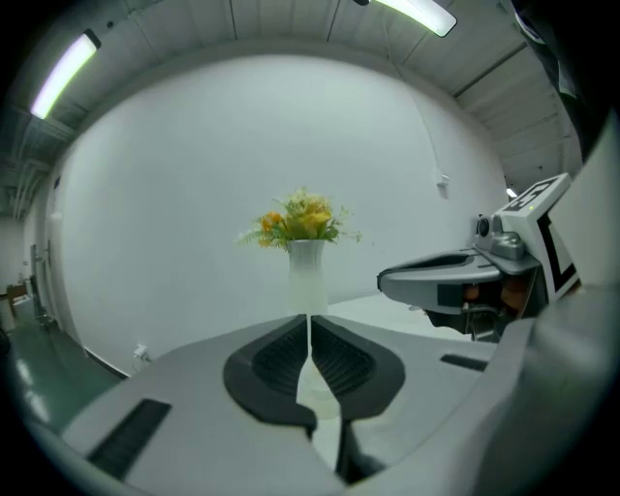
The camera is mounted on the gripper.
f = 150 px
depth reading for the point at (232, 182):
502 millimeters.
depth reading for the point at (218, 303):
510 millimeters.
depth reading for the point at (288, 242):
269 millimeters.
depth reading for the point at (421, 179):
629 millimeters.
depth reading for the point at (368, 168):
581 millimeters.
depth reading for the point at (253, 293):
531 millimeters.
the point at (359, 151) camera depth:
573 millimeters.
